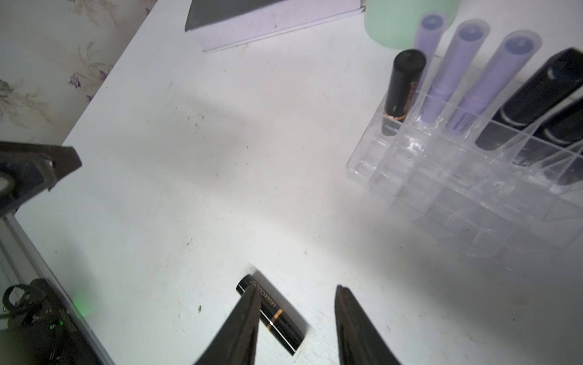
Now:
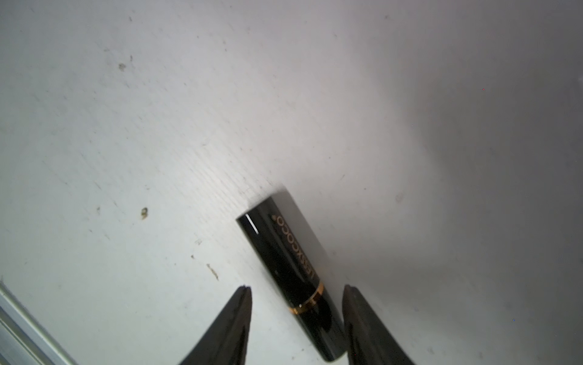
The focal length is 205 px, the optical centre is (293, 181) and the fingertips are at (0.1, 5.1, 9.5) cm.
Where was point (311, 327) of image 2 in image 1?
[277, 333]
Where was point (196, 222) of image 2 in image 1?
[223, 303]
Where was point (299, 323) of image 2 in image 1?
[271, 331]
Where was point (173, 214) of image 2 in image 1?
[212, 304]
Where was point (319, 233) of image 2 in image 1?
[278, 286]
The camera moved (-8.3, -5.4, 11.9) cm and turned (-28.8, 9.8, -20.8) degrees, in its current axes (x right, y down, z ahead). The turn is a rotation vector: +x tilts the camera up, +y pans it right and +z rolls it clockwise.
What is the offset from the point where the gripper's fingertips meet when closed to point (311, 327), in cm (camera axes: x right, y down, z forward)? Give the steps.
Match in image 1: (277, 333)
Lens distortion: small
With the camera's turn undone = (277, 333) rotated by (28.8, -9.8, 20.8) degrees = (219, 195)
Disparity in y = 195 - 327 = -132 px
Pixels from centre = 195 - 181 = 14 px
Depth = (focal length · move down - pixels from centre · move ahead) / disparity = (205 · (-5.4) - 14 · 11.9) / (-132) = (-1107 - 166.6) / (-132) = -1273.6 / (-132) = 9.6 cm
Right of the camera ≈ 0.8 cm
Down from the camera ≈ 6.4 cm
Offset = (right, down, depth) - fingertips = (0.8, 6.4, 9.6) - (0.1, 5.1, 9.5) = (0.7, 1.3, 0.1) cm
Would the fingertips close on that exact spot? maybe
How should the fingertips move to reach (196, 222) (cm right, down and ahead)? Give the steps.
Match in image 1: (223, 303)
Lens distortion: small, but non-square pixels can throw off triangulation
Estimated depth ≈ 11.3 cm
Right of the camera ≈ -5.4 cm
Down from the camera ≈ 2.1 cm
Offset = (right, down, depth) - fingertips = (-5.4, 2.1, 11.3) - (0.1, 5.1, 9.5) = (-5.5, -3.0, 1.8) cm
Would the fingertips close on that exact spot? no
